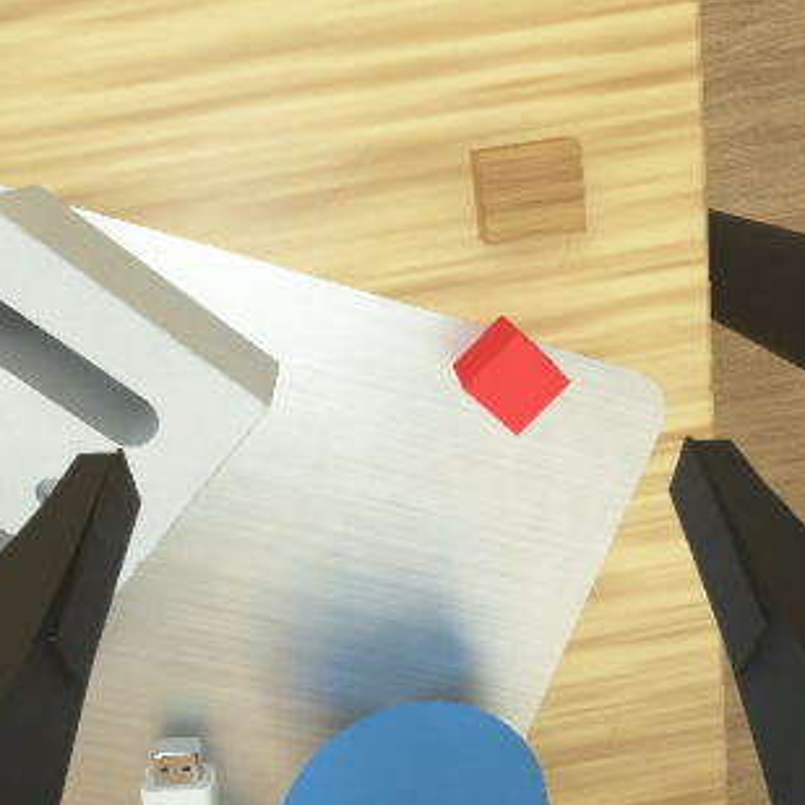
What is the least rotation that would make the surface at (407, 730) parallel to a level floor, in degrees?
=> 90 degrees
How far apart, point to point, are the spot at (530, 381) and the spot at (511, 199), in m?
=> 0.04 metres
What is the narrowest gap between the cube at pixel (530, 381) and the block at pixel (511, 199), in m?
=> 0.02 metres
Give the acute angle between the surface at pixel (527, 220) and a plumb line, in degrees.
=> 90 degrees
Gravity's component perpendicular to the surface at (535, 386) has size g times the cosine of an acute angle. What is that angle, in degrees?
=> 0 degrees
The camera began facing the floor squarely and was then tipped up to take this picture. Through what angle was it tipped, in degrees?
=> 22 degrees
